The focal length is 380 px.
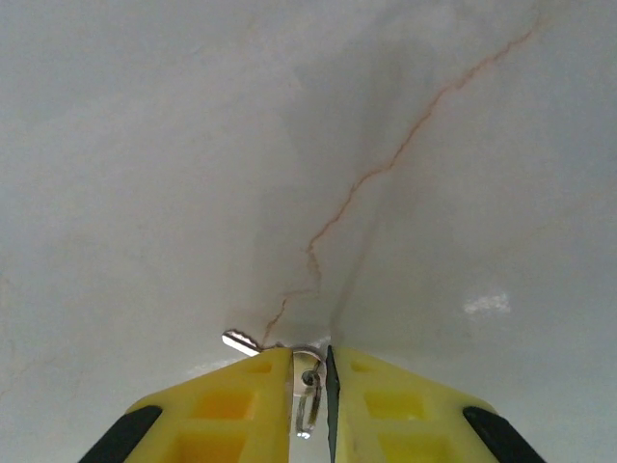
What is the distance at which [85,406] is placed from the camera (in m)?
0.119

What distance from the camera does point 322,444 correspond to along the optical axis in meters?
0.111

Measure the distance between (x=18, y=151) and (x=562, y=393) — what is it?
15.0 centimetres

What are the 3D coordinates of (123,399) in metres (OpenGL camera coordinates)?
(-0.056, -0.052, -0.116)

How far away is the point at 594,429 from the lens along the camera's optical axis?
98mm

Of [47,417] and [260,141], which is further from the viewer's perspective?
[47,417]

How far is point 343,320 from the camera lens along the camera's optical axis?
3.82 inches

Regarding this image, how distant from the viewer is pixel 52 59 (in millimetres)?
85

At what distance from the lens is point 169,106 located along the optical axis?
85 millimetres

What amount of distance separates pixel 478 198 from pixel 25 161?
11.0 centimetres

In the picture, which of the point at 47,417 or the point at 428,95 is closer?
the point at 428,95

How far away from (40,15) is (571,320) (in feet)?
0.458

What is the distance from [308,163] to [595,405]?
0.095 metres

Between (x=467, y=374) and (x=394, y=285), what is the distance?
0.104ft

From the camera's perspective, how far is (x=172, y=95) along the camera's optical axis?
0.084 m

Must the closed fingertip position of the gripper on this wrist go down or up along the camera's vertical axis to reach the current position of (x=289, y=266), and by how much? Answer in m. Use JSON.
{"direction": "up", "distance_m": 0.025}

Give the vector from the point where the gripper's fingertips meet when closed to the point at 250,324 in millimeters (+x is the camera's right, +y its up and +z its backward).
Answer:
(-16, 9, -7)

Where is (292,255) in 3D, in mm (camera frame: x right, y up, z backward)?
(-3, -6, -93)

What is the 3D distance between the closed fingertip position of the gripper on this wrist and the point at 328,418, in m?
0.019

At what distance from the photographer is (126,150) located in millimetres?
90

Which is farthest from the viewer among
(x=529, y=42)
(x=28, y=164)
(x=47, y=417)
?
(x=47, y=417)

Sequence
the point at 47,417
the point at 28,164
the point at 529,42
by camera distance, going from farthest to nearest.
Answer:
the point at 47,417 > the point at 28,164 > the point at 529,42

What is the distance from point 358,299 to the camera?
95 mm

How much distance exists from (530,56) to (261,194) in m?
0.062

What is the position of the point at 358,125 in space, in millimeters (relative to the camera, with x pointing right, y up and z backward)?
(11, 23, -81)

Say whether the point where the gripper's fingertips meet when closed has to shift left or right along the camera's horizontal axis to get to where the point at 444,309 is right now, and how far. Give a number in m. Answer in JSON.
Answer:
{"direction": "right", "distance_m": 0.033}

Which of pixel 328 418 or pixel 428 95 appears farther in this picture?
pixel 328 418
